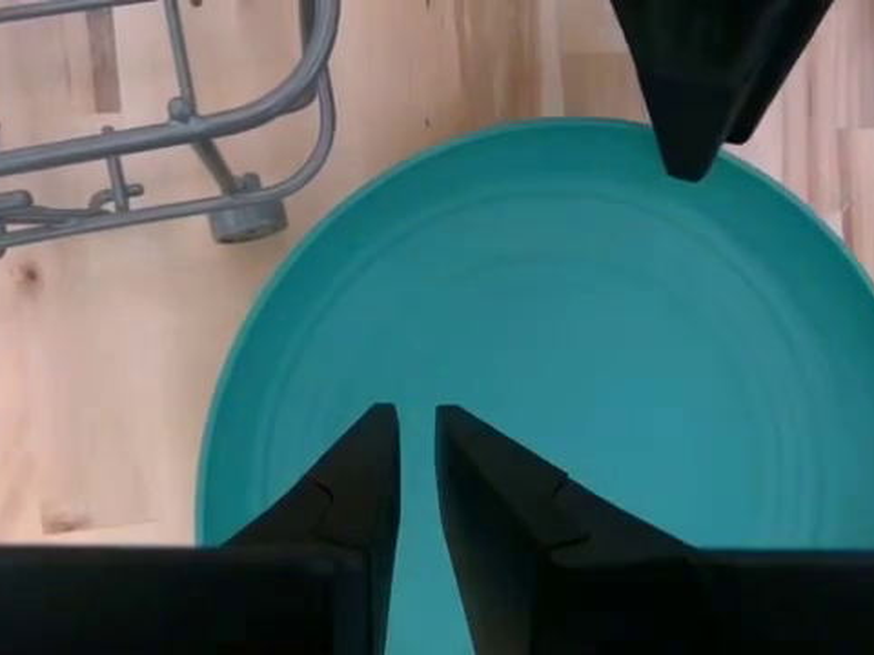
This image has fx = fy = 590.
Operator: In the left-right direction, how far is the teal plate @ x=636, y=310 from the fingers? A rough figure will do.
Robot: 9 cm to the right
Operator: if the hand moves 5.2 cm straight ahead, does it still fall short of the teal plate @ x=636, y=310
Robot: Yes
